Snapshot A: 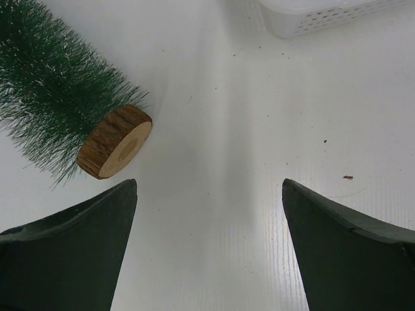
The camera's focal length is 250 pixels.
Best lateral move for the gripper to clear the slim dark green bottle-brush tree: right.
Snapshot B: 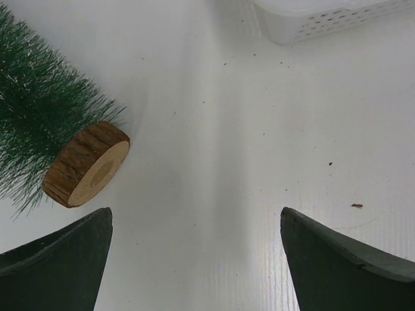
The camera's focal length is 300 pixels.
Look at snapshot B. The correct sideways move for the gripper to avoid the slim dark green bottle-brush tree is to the right.
